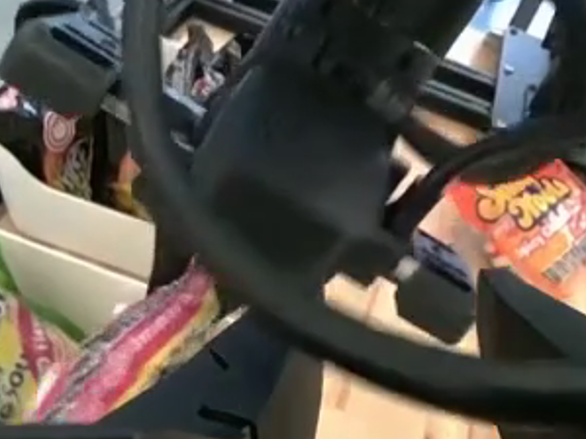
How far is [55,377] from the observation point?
28.2 cm

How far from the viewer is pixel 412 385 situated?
64 mm

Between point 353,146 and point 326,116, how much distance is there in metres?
0.012

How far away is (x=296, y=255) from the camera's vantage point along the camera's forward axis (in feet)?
0.529

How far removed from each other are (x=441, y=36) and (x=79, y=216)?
0.793 ft

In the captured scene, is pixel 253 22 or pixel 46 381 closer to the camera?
pixel 46 381

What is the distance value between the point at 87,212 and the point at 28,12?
8.62 inches

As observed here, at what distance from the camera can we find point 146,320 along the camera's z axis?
0.238m

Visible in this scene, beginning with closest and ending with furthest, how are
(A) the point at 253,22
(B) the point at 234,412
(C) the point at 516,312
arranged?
(B) the point at 234,412, (C) the point at 516,312, (A) the point at 253,22

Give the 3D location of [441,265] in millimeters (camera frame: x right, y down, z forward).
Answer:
(54, 17, 229)

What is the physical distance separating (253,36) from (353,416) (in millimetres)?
375

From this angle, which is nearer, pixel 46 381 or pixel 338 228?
pixel 338 228

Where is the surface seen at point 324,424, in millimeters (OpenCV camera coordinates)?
(19, 116, 366)

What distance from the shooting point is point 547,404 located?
2.38 inches

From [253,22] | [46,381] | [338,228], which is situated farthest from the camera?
[253,22]

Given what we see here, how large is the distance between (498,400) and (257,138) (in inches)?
4.36

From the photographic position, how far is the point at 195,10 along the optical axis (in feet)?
1.913

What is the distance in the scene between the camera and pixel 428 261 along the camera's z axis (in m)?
0.227

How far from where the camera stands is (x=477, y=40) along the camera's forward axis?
2.289ft

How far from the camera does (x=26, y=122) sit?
0.335 m

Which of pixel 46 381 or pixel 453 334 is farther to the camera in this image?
pixel 46 381

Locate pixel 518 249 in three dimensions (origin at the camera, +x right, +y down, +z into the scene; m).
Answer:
(0.161, 0.022, 0.443)

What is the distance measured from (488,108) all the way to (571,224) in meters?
0.181
